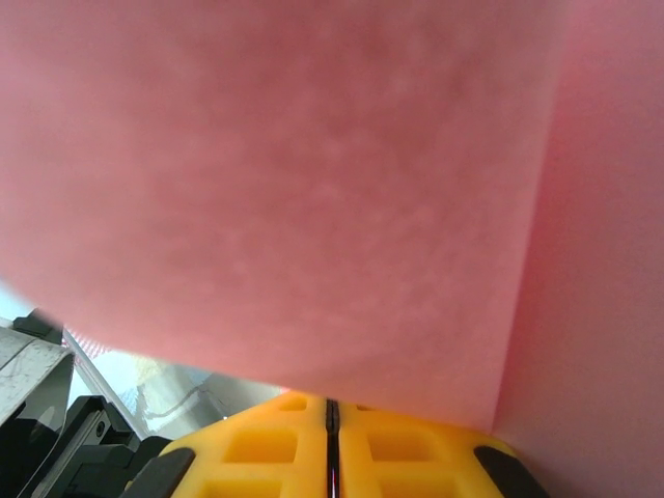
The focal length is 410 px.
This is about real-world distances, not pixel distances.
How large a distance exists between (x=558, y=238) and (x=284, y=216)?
0.106 ft

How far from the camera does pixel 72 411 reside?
166mm

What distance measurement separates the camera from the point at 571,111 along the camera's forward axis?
0.040 metres

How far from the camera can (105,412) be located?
0.575 ft

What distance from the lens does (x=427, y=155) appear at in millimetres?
48

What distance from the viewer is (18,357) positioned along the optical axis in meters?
0.102

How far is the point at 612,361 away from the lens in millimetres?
46

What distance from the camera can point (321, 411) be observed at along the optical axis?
0.245 feet

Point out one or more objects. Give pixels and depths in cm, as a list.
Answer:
- pink paper [312, 188]: 5.0 cm

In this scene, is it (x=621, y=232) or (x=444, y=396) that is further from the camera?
(x=444, y=396)

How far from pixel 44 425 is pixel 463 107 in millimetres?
144

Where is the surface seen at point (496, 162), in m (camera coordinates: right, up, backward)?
(0.020, 0.010, -0.047)

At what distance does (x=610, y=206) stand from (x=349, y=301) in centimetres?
3.2

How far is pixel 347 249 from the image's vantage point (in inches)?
2.12

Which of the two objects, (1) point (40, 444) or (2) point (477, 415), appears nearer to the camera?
(2) point (477, 415)

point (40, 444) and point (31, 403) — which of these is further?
point (40, 444)

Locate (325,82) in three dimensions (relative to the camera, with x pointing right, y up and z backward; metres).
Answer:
(0.000, 0.018, -0.044)

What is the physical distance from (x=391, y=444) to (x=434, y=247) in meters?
0.038
